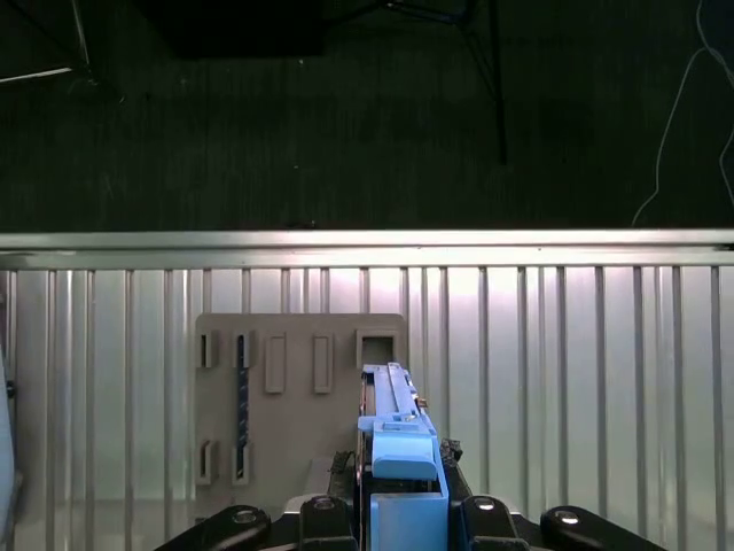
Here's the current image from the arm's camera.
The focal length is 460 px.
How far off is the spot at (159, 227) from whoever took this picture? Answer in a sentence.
The camera sees the spot at (159, 227) at a depth of 1.3 m.
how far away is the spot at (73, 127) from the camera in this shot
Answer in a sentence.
Measured from the camera, the spot at (73, 127) is 1.3 m away.
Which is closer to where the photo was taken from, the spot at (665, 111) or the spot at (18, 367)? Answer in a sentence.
In this photo, of the spot at (665, 111) and the spot at (18, 367), the one closer to the camera is the spot at (18, 367).
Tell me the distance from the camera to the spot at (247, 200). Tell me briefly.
The spot at (247, 200) sits 1.3 m from the camera.
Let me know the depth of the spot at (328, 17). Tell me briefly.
The depth of the spot at (328, 17) is 1.2 m.
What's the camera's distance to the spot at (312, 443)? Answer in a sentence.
Along the camera's viewing axis, the spot at (312, 443) is 0.4 m out.
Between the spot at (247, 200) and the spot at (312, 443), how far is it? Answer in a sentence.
The straight-line distance between the spot at (312, 443) and the spot at (247, 200) is 1.0 m.
